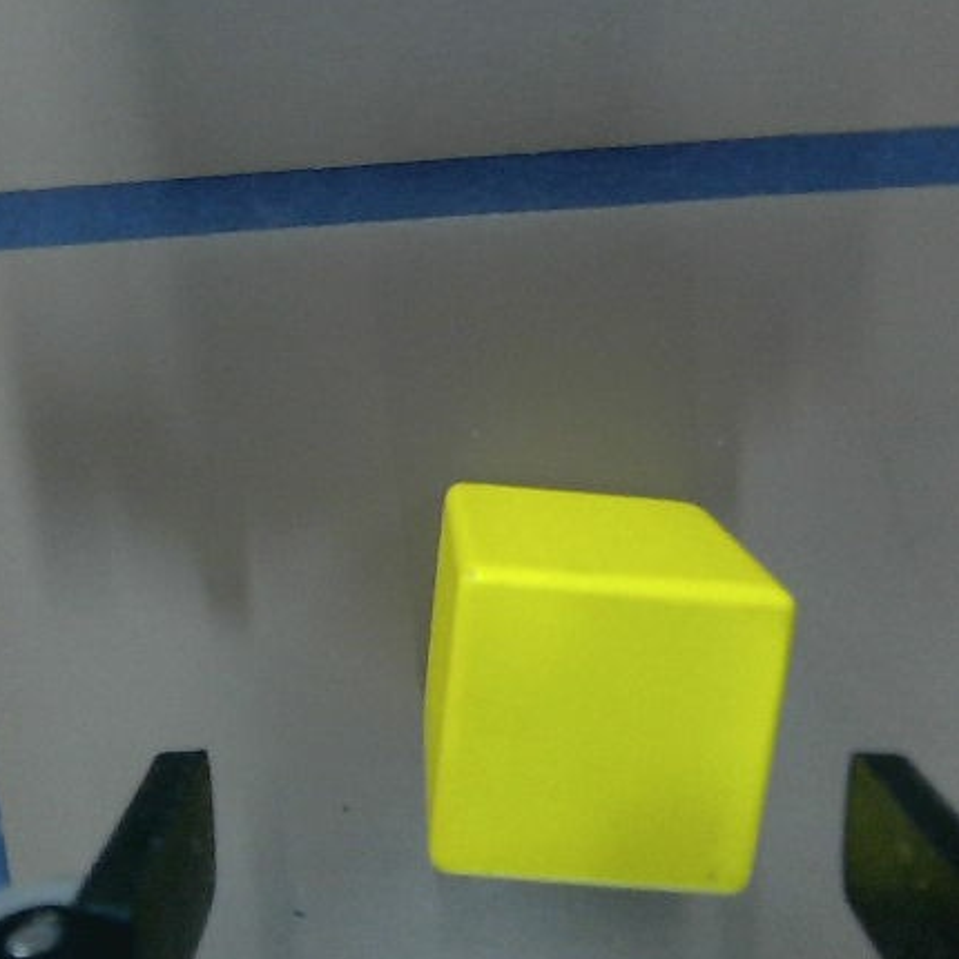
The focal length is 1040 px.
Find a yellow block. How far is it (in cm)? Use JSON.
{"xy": [605, 688], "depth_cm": 15.2}
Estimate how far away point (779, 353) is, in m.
0.193
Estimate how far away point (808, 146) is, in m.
0.186
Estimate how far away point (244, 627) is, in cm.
20.1
